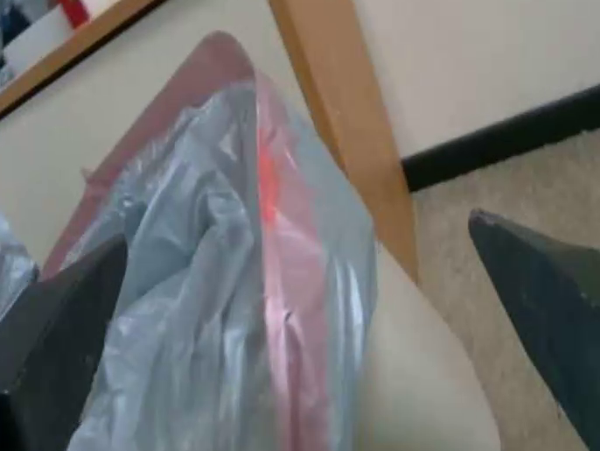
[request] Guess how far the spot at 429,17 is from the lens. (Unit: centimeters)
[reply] Close to 55.0 centimeters.
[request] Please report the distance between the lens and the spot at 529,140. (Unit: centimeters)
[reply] Its depth is about 61.1 centimeters.
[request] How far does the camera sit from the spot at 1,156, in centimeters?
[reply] The depth is 37.3 centimeters.
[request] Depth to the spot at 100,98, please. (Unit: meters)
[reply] 0.331 meters from the camera.
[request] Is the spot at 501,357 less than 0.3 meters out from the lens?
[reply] no
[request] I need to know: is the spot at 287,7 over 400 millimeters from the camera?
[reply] no
